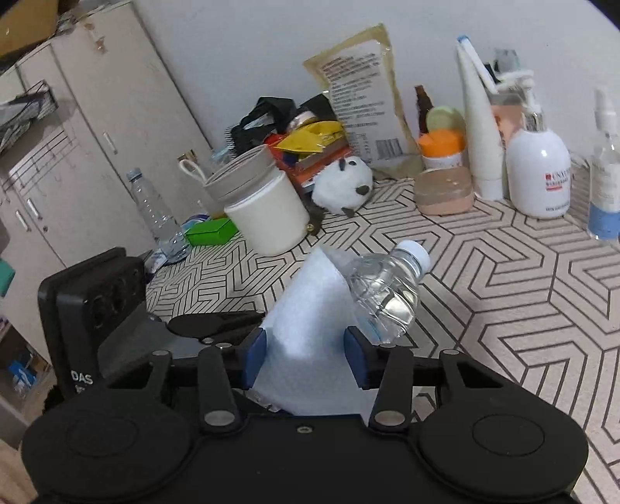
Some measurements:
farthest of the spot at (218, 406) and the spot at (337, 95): spot at (337, 95)
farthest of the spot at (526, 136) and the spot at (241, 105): spot at (241, 105)
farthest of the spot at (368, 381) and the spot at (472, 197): spot at (472, 197)
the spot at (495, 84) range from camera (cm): 21
